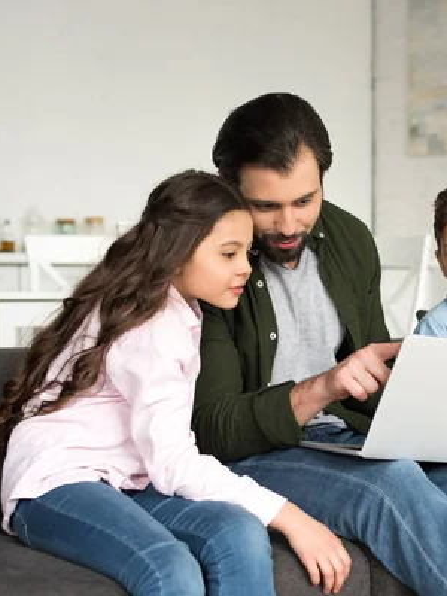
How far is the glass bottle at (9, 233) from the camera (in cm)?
522.7
